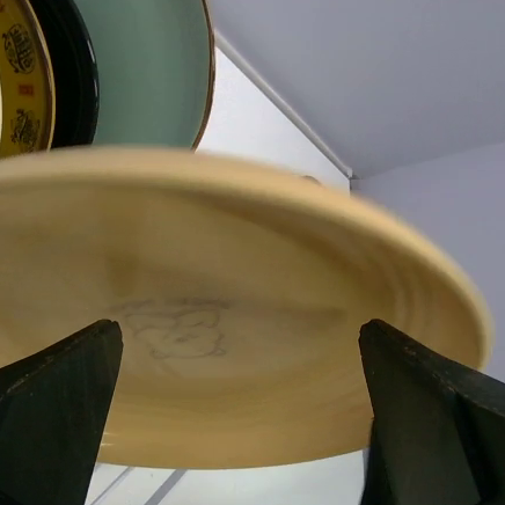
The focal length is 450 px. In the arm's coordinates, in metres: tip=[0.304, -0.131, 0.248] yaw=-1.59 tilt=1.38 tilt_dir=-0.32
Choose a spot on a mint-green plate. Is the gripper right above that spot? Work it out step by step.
Mint-green plate: pixel (153, 39)
Going straight down, the gripper lands at: (130, 345)
Error right in the picture ≈ 0.008 m
Error up in the picture ≈ 0.168 m
Picture right, in the arm's axes = (cos(yaw), sin(yaw)) = (cos(-1.59), sin(-1.59)) = (-0.019, -1.000)
Picture up, in the arm's axes = (-sin(yaw), cos(yaw)) = (1.000, -0.019)
Move = error right × picture right + error up × picture up = 0.008 × (-0.019, -1.000) + 0.168 × (1.000, -0.019) = (0.168, -0.011) m
Target = tip + move = (0.304, -0.131) + (0.168, -0.011) = (0.472, -0.142) m
Length of the move = √(0.168² + (-0.011)²) = 0.168 m
Lined up (within 0.02 m)? 0.168 ≥ 0.02, so no
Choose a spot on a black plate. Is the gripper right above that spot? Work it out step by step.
Black plate: pixel (63, 26)
Going straight down, the gripper lands at: (130, 345)
Error right in the picture ≈ -0.027 m
Error up in the picture ≈ 0.167 m
Picture right, in the arm's axes = (cos(yaw), sin(yaw)) = (cos(-1.59), sin(-1.59)) = (-0.019, -1.000)
Picture up, in the arm's axes = (-sin(yaw), cos(yaw)) = (1.000, -0.019)
Move = error right × picture right + error up × picture up = -0.027 × (-0.019, -1.000) + 0.167 × (1.000, -0.019) = (0.168, 0.024) m
Target = tip + move = (0.304, -0.131) + (0.168, 0.024) = (0.472, -0.107) m
Length of the move = √(0.168² + 0.024²) = 0.170 m
Lined up (within 0.02 m)? 0.170 ≥ 0.02, so no
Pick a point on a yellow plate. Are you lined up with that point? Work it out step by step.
Yellow plate: pixel (243, 324)
Going straight down, the gripper lands at: (130, 345)
Error right in the picture ≈ 0.024 m
Error up in the picture ≈ 0.007 m
Picture right, in the arm's axes = (cos(yaw), sin(yaw)) = (cos(-1.59), sin(-1.59)) = (-0.019, -1.000)
Picture up, in the arm's axes = (-sin(yaw), cos(yaw)) = (1.000, -0.019)
Move = error right × picture right + error up × picture up = 0.024 × (-0.019, -1.000) + 0.007 × (1.000, -0.019) = (0.007, -0.024) m
Target = tip + move = (0.304, -0.131) + (0.007, -0.024) = (0.311, -0.155) m
Length of the move = √(0.007² + (-0.024)²) = 0.025 m
Lined up (within 0.02 m)? 0.025 ≥ 0.02, so no
